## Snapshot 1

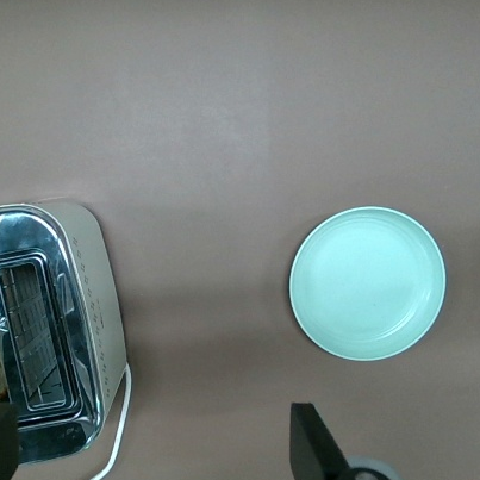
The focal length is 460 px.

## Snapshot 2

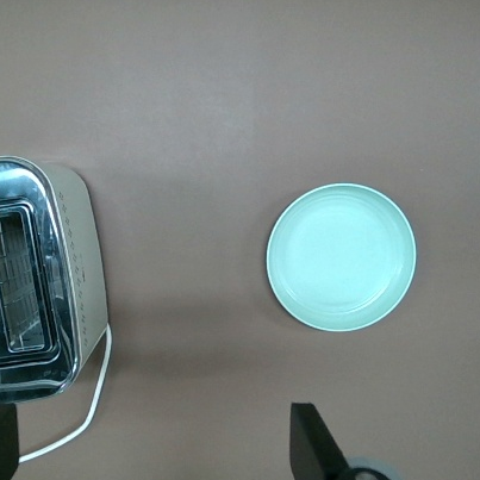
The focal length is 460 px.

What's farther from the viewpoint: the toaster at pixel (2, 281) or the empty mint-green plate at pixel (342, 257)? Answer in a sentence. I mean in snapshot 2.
Of the toaster at pixel (2, 281) and the empty mint-green plate at pixel (342, 257), the camera is farther from the empty mint-green plate.

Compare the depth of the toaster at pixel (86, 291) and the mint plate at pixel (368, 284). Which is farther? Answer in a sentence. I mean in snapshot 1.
Seen from the camera, of the toaster at pixel (86, 291) and the mint plate at pixel (368, 284) the further one is the mint plate.

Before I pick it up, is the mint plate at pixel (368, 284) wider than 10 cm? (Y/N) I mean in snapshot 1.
Y

